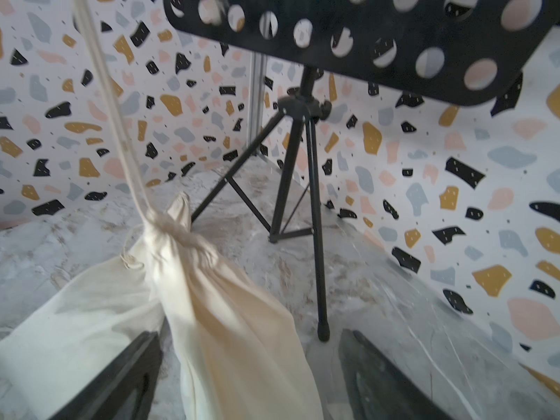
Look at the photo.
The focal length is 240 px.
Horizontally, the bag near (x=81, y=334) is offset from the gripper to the left.
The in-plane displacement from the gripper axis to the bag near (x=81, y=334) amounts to 8 in left and 6 in down.
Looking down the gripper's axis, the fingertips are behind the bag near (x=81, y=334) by 4 in.
